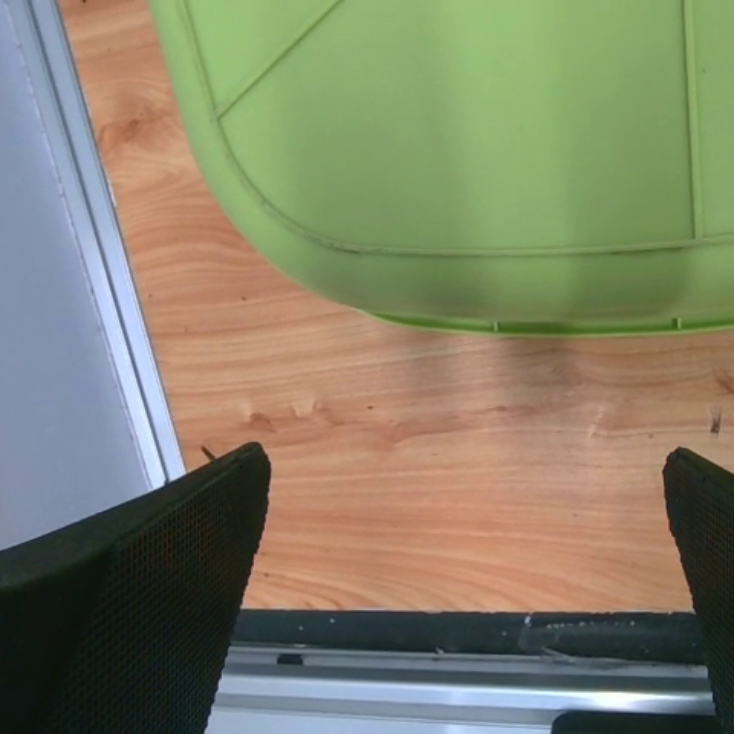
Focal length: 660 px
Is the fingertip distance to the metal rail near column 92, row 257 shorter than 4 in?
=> no
